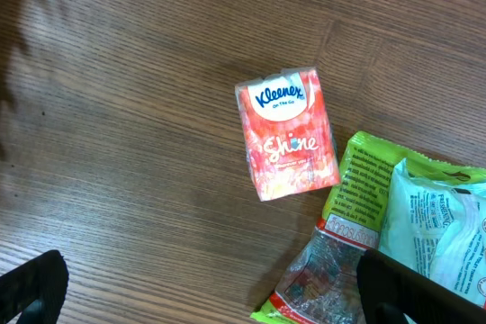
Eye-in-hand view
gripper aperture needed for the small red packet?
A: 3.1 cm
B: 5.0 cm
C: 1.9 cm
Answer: B
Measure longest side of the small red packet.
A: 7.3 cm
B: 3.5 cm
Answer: A
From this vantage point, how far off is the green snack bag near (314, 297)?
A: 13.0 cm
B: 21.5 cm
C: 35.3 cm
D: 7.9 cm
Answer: B
